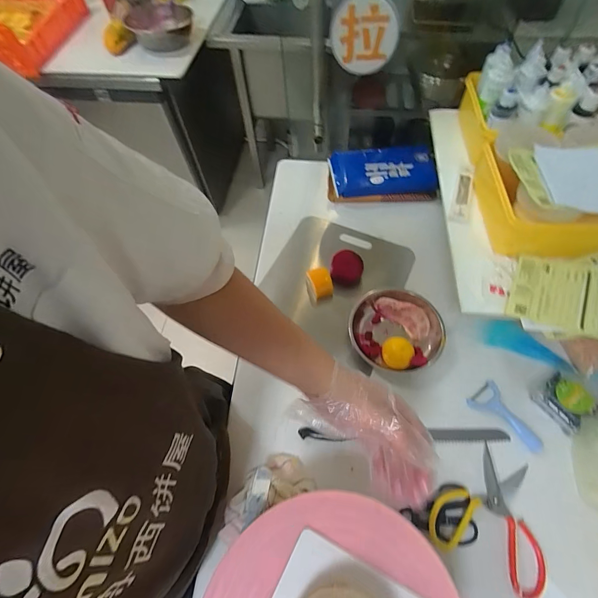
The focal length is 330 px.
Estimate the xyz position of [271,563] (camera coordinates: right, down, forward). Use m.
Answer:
(-0.029, 0.308, 0.374)

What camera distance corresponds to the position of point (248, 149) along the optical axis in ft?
7.16

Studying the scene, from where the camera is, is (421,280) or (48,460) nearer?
(48,460)

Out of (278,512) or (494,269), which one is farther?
(494,269)

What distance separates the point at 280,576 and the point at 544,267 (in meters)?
0.59

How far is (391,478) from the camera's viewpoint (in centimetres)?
33.4

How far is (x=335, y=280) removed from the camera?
0.73 m

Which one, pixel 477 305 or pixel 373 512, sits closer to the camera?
pixel 373 512

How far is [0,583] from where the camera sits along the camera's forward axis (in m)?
0.20

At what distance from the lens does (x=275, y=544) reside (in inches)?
15.02

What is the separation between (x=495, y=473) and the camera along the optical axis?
0.51m

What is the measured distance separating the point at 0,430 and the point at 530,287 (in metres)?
0.63

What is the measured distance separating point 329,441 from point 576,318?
0.44 meters

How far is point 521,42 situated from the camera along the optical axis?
156.9 centimetres

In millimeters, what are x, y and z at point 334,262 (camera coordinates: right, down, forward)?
(84, -81, 727)

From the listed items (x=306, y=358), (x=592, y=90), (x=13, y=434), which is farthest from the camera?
(x=592, y=90)

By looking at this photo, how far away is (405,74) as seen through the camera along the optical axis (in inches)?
78.24

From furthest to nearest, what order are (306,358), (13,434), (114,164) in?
(306,358) → (114,164) → (13,434)

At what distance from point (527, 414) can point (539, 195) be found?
0.39 meters

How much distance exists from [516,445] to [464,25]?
1.78 meters

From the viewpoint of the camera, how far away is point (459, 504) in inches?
19.39

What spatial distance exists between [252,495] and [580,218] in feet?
2.14

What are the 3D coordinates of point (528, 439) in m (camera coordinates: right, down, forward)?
(0.408, 0.249, 0.537)
